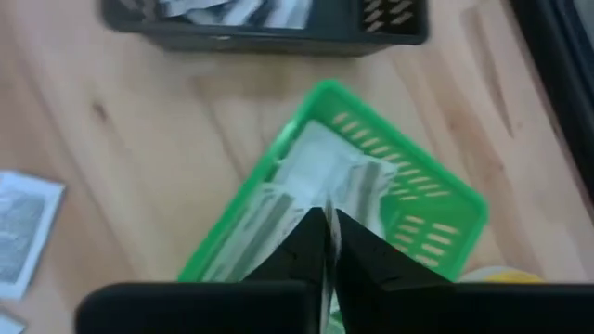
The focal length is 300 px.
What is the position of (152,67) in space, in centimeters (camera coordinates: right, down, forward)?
(-8.8, -6.0, 17.9)

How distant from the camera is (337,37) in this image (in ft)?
0.513

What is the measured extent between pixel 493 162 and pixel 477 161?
0.047 ft

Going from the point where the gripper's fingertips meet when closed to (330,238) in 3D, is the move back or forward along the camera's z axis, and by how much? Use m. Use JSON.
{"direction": "back", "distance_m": 0.018}

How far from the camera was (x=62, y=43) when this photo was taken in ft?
0.557

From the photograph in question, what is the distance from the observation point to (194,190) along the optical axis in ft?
0.594

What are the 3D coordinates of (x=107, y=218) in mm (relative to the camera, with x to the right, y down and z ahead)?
(-109, 28, 170)

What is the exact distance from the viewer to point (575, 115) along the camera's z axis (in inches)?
9.20

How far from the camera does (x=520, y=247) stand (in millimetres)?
229

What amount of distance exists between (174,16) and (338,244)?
160 mm

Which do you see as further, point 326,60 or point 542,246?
point 542,246

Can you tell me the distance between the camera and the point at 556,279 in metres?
0.235

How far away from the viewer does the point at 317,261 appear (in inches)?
2.67

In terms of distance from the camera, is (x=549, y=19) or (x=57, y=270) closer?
(x=57, y=270)

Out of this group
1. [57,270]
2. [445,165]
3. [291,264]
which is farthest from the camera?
[445,165]

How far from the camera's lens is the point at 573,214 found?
241mm

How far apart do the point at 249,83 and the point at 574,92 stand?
0.246 meters

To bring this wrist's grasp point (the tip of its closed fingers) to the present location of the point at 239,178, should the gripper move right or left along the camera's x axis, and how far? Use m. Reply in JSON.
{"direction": "left", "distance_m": 0.047}

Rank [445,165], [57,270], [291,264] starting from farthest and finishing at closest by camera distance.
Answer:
[445,165]
[57,270]
[291,264]

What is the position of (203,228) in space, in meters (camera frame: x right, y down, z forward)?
(-0.057, 0.036, 0.181)

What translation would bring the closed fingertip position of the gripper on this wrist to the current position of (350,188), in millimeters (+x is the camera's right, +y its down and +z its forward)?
(21, -6, 76)

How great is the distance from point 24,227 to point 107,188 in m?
0.045

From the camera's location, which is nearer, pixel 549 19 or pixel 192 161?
pixel 192 161

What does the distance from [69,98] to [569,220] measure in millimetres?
364

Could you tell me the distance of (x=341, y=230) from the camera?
8.7 centimetres

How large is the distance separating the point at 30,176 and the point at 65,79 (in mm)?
57

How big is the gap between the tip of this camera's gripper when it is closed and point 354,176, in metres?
0.082
